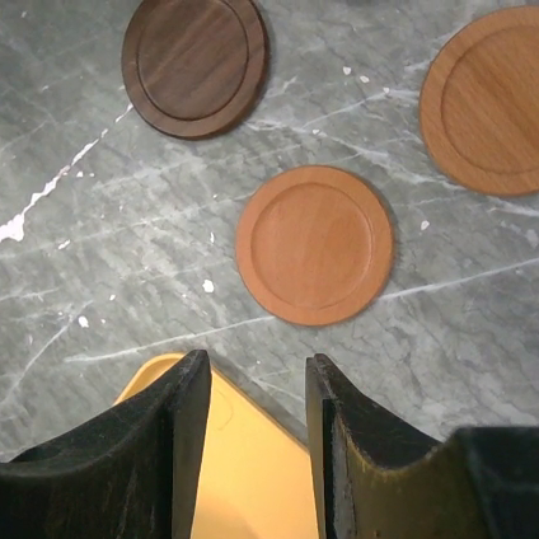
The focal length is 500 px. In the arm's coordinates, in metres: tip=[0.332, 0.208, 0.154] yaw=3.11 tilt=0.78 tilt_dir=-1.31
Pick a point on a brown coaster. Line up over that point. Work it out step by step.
Brown coaster: pixel (519, 95)
Going straight down, the gripper lands at: (337, 298)
Gap right in the image ≈ 0.088 m
Gap up in the image ≈ 0.104 m
Image right, in the arm's axes = (cos(yaw), sin(yaw)) = (cos(3.11), sin(3.11)) = (-1.000, 0.032)
Image up, in the arm's axes = (-sin(yaw), cos(yaw)) = (-0.032, -1.000)
Move = gap right × image right + gap up × image up = 0.088 × (-1.000, 0.032) + 0.104 × (-0.032, -1.000) = (-0.091, -0.101) m
Goal = tip + move = (0.332, 0.208) + (-0.091, -0.101) = (0.241, 0.107) m
Length of the move = √((-0.091)² + (-0.101)²) = 0.136 m
Lined up to begin with (within 0.02 m)? 0.136 ≥ 0.02, so no
